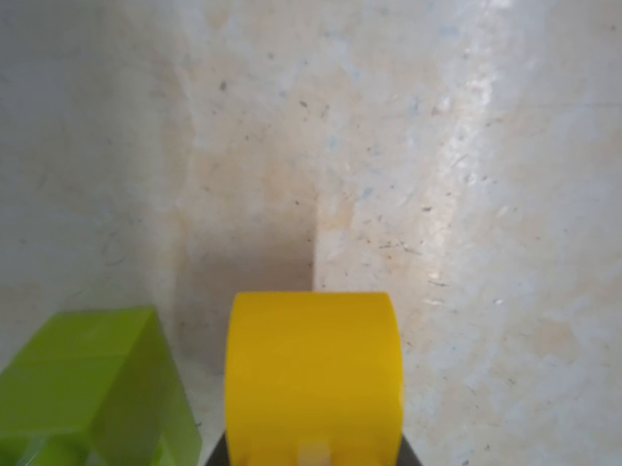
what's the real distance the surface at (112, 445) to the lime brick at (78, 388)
~1.4 cm
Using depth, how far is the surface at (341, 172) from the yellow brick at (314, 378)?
~4.4 cm
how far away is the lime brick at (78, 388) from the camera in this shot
~7.6 cm
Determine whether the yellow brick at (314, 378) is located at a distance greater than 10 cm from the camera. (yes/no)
No
